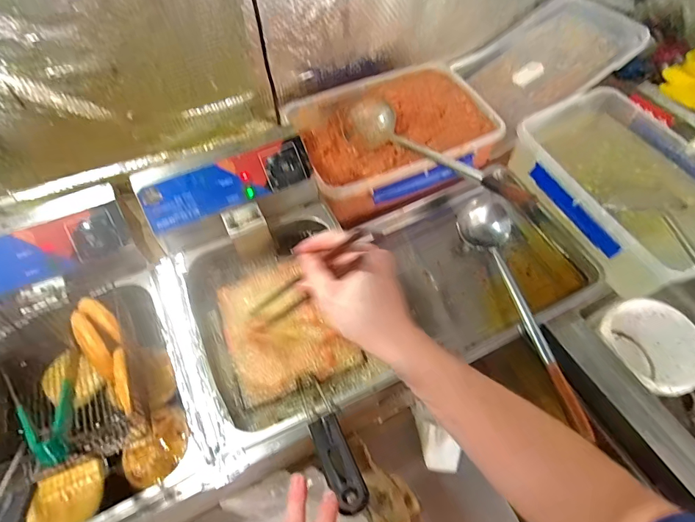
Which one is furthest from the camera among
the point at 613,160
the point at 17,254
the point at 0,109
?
the point at 613,160

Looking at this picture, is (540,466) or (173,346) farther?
(173,346)

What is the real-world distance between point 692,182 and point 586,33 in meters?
0.40

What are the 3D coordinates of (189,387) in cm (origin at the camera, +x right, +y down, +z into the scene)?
(-20.8, 16.6, 53.9)

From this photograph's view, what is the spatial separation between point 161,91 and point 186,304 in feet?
1.43

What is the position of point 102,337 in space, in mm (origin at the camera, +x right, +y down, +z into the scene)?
(-317, 99, 527)

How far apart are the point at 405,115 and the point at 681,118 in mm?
571

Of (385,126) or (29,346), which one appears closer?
(29,346)

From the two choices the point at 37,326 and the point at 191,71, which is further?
the point at 191,71

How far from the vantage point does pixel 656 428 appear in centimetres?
66.9

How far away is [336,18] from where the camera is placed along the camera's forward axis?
2.651ft

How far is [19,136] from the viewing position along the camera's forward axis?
0.72 metres

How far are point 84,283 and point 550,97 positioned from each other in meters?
0.97

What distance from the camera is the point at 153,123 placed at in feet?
2.69

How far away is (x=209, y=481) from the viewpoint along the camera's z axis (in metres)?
0.48

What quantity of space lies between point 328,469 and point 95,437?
332 millimetres

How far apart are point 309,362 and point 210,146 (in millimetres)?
583

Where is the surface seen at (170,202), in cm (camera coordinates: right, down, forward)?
(-26.2, -8.6, 60.3)

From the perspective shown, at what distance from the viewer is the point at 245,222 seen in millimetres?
620

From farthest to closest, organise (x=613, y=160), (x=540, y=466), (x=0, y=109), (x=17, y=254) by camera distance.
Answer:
(x=613, y=160)
(x=0, y=109)
(x=17, y=254)
(x=540, y=466)

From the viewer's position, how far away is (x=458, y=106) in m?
0.85

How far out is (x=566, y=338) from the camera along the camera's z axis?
770mm

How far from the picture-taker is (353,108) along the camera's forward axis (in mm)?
871
